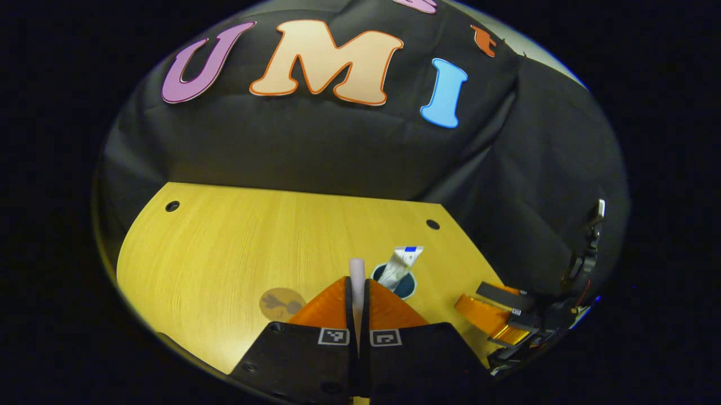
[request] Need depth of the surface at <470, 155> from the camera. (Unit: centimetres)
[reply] The depth is 62.0 centimetres.
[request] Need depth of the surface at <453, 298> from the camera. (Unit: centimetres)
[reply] The depth is 36.3 centimetres.
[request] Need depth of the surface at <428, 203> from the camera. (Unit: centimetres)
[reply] The depth is 75.9 centimetres.
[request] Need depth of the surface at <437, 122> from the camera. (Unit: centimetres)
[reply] The depth is 48.5 centimetres.
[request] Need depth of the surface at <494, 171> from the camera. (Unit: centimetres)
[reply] The depth is 62.6 centimetres.
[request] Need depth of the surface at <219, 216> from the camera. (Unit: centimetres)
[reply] The depth is 38.6 centimetres.
